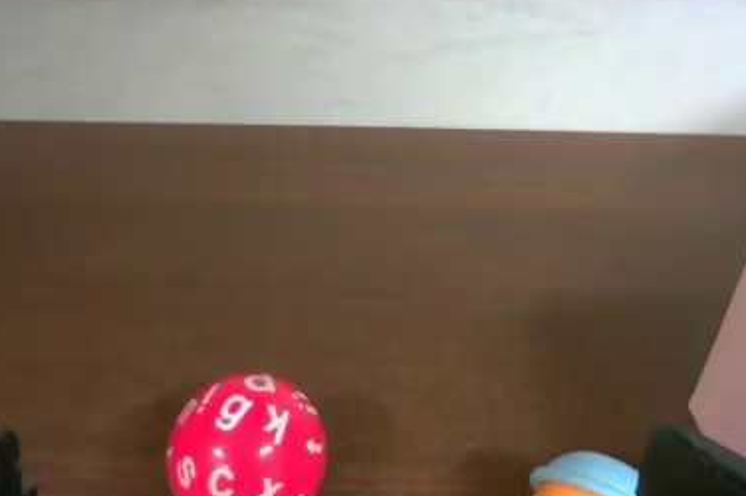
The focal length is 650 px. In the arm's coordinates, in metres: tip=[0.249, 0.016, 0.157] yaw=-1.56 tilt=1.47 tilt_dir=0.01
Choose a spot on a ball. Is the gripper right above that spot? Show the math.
Ball: pixel (248, 437)
Spot straight below the gripper: below the image
Error right in the image ≈ -0.033 m
Error up in the image ≈ 0.099 m
Image right, in the arm's axes = (cos(yaw), sin(yaw)) = (cos(-1.56), sin(-1.56)) = (0.011, -1.000)
Image up, in the arm's axes = (-sin(yaw), cos(yaw)) = (1.000, 0.011)
Move = error right · image right + error up · image up = -0.033 · (0.011, -1.000) + 0.099 · (1.000, 0.011) = (0.099, 0.034) m
New position = tip + move = (0.249, 0.016) + (0.099, 0.034) = (0.348, 0.050) m
Distance to move = √(0.099² + 0.034²) = 0.105 m
Lined up (within 0.02 m)? 0.105 ≥ 0.02, so no
